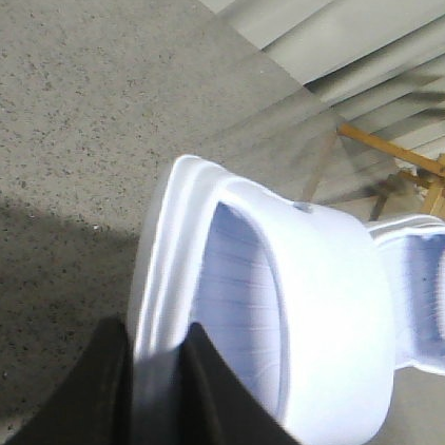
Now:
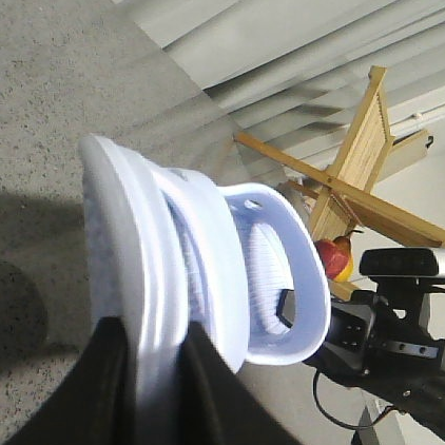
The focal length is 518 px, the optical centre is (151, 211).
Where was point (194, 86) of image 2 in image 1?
[294, 83]
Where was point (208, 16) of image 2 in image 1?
[306, 14]
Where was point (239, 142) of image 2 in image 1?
[343, 135]
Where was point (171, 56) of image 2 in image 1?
[270, 56]
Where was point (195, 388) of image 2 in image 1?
on the gripper
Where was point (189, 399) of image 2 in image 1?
on the gripper
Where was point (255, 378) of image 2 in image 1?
hidden
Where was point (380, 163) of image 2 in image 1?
out of view
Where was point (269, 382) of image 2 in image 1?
hidden
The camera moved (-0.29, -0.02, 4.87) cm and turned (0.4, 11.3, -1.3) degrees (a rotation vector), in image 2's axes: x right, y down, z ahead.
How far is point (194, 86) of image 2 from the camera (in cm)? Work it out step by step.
Same point in image 1: (294, 83)
Lens distortion: small
Without the rotation = (294, 83) rotated by (-0.4, -11.3, 1.3) degrees = (191, 93)
Disparity in y = 93 - 86 = 7 px, too small to triangulate
Depth by eye ≈ 84.2 cm
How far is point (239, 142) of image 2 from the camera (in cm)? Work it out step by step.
Same point in image 1: (343, 135)
Lens distortion: small
Without the rotation = (343, 135) rotated by (-0.4, -11.3, 1.3) degrees = (235, 145)
Disparity in x = 235 - 239 = -4 px, too small to triangulate
Depth by eye ≈ 101.2 cm
